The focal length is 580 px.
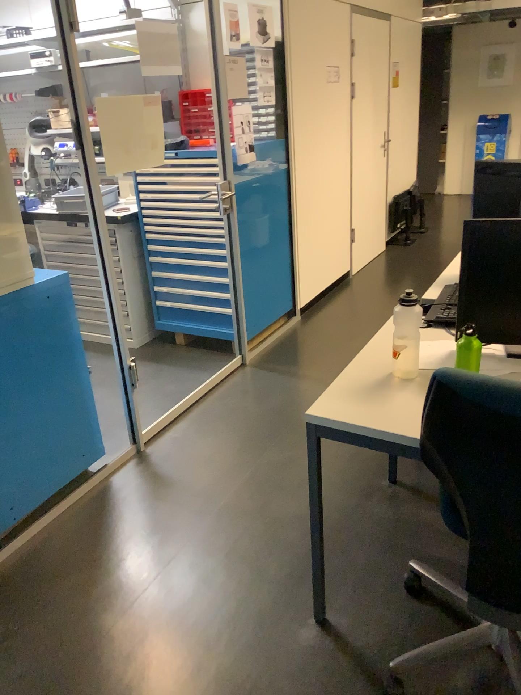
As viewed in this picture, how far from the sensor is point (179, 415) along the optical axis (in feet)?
9.88

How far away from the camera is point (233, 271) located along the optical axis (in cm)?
336

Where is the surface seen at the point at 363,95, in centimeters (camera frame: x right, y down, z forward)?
(89, -208, 490)

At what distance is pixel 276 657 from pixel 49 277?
1557mm

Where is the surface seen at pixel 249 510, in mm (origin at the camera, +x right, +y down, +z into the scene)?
(-38, 674, 2277)

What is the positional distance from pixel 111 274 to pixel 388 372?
2.51m

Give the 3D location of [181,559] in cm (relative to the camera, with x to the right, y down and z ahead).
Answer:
(-28, 78, 205)

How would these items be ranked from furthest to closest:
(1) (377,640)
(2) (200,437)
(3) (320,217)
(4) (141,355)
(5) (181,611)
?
(3) (320,217), (4) (141,355), (2) (200,437), (5) (181,611), (1) (377,640)

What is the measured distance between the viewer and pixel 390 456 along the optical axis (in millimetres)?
2246

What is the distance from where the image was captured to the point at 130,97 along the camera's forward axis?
242 cm

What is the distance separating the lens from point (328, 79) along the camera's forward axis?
4152mm

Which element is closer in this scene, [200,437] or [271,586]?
[271,586]

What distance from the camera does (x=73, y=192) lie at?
149 inches

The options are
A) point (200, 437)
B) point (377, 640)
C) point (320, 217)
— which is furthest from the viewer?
point (320, 217)

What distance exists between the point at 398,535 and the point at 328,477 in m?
0.40

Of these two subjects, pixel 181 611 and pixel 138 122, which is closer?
pixel 181 611

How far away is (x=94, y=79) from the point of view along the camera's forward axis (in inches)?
147

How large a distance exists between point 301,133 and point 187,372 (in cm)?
176

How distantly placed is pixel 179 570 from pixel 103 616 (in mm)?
285

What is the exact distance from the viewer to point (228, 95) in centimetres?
305

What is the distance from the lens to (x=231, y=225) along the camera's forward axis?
10.6 feet

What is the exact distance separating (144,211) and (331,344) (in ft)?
4.82

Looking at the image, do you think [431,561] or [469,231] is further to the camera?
[431,561]
